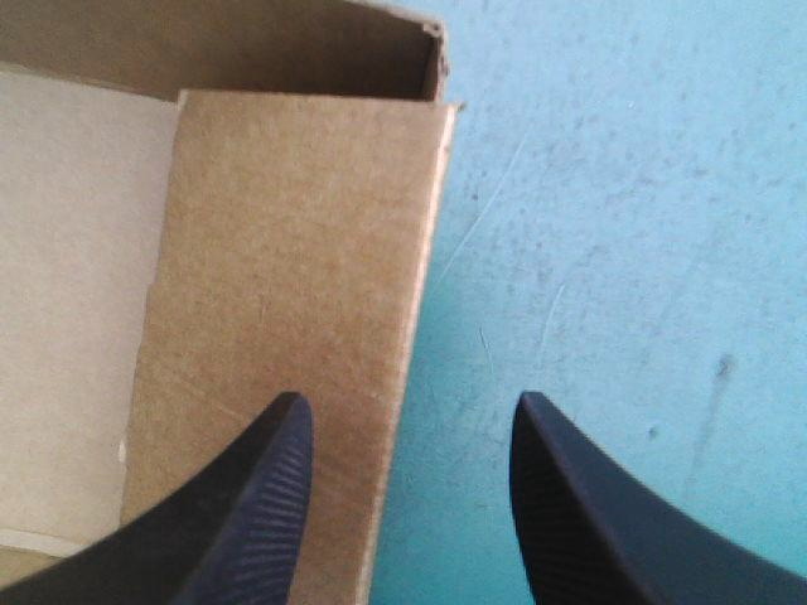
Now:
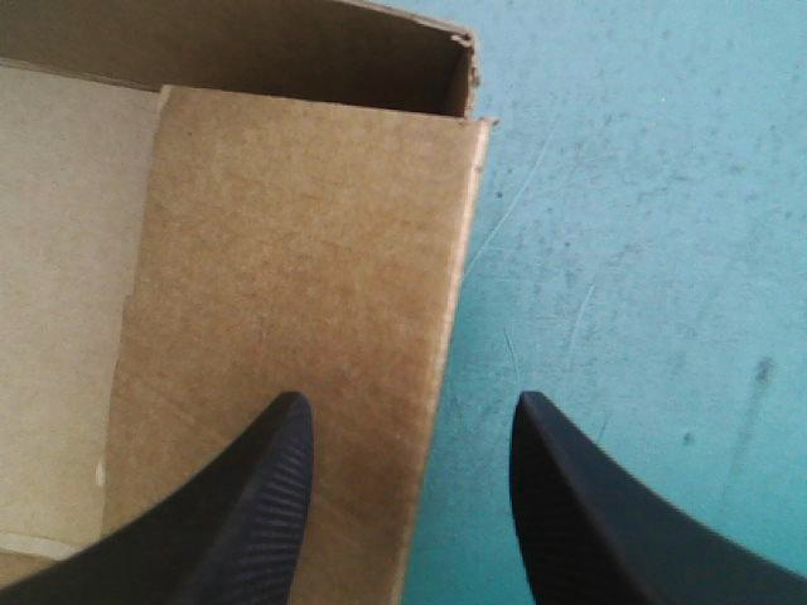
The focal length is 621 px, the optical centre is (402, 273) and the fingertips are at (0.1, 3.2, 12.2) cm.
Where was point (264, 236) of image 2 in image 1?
[264, 221]
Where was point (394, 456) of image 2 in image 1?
[370, 413]
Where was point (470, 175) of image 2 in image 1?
[439, 154]
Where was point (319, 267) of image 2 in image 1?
[310, 246]
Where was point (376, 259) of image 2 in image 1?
[358, 235]
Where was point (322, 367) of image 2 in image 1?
[311, 337]
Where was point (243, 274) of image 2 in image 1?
[247, 257]
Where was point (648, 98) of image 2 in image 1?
[617, 103]
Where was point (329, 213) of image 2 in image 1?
[319, 196]
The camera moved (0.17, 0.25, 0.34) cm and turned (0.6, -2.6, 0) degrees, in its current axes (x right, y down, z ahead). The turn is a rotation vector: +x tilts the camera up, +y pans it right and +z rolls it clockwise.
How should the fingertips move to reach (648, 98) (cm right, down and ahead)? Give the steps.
Match in image 1: (617, 103)
Lens distortion: small
Corrected for the turn = (617, 103) rotated by (-0.6, 2.6, 0) degrees = (648, 107)
Disparity in y = 107 - 98 = 9 px, too small to triangulate
Estimated depth ≈ 22.7 cm
Right of the camera = (x - centre x) × depth / focal length = (648 - 402) × 22.7 / 621 = 9.0 cm
Down from the camera = (y - centre y) × depth / focal length = (98 - 273) × 22.7 / 621 = -6.4 cm
Offset = (right, down, depth) - fingertips = (9.0, -6.4, 22.7) - (0.1, 3.2, 12.2) = (8.9, -9.6, 10.5) cm
Is that point where the fingertips would close? no
